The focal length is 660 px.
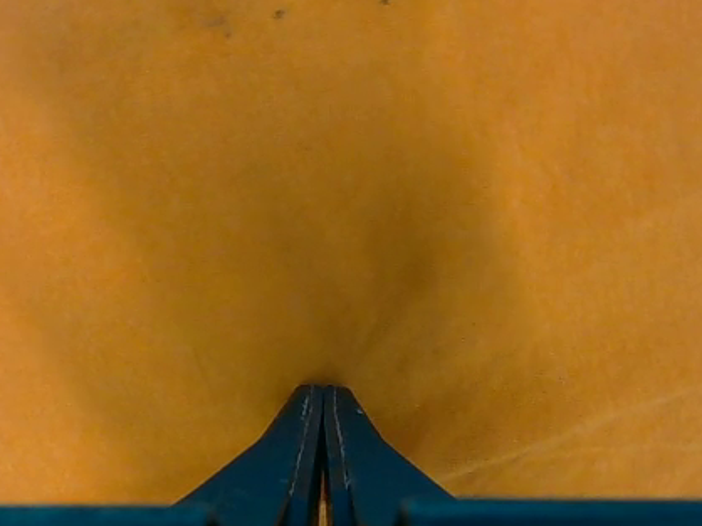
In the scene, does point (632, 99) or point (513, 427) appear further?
point (513, 427)

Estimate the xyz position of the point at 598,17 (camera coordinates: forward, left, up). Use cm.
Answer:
(12.5, -4.5, 4.5)

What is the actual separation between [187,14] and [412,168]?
49mm

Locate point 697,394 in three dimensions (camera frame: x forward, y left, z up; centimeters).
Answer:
(15.5, -8.1, -3.1)

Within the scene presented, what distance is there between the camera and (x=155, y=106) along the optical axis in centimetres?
11.9

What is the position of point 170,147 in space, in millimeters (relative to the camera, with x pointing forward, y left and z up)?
(122, 33, 21)

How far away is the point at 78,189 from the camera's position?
0.122m

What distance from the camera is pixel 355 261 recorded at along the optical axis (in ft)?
0.439

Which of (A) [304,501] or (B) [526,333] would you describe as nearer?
(A) [304,501]

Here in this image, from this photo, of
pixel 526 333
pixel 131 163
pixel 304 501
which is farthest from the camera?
pixel 526 333

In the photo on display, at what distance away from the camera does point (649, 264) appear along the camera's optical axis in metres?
0.143

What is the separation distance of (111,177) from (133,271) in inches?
0.74

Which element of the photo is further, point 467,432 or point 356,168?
point 467,432

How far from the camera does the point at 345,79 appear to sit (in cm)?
12.2

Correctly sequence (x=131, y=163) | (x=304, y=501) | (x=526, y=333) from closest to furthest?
(x=304, y=501) < (x=131, y=163) < (x=526, y=333)

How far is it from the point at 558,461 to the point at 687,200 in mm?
66

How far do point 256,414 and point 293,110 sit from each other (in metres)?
0.065

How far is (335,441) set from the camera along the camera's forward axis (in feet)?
0.355

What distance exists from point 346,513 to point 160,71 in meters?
0.082

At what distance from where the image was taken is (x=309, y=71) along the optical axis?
4.77 inches

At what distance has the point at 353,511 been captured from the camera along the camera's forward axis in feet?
0.247

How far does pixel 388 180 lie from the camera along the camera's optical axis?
129 millimetres
